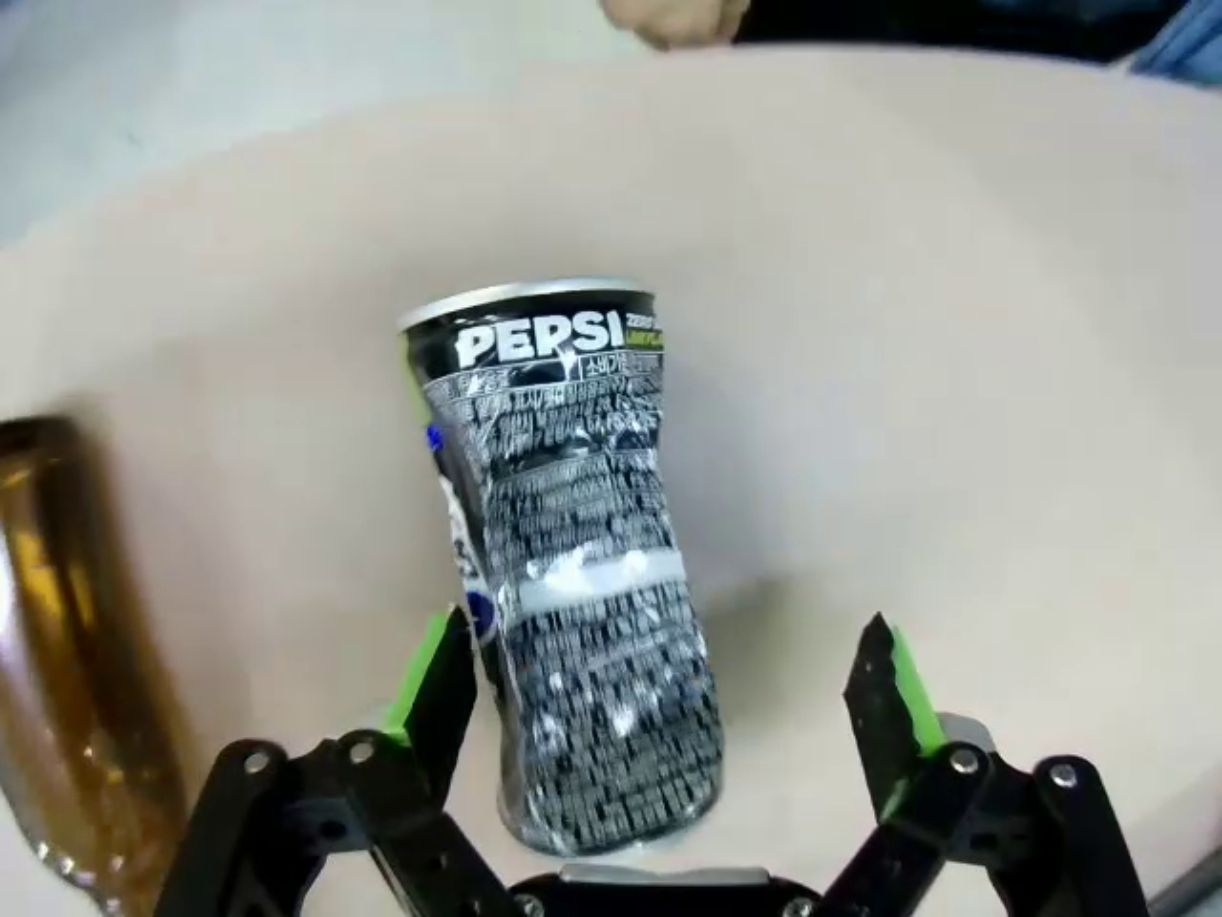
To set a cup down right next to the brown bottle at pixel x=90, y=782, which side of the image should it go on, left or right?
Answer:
Left
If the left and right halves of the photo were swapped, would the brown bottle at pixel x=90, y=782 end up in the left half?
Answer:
No
